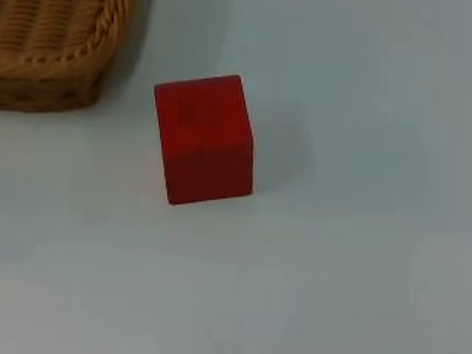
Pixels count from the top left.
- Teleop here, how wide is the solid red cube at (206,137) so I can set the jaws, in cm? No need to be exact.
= 5
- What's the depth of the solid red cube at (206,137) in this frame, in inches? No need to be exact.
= 19
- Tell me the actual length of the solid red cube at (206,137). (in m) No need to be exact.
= 0.07
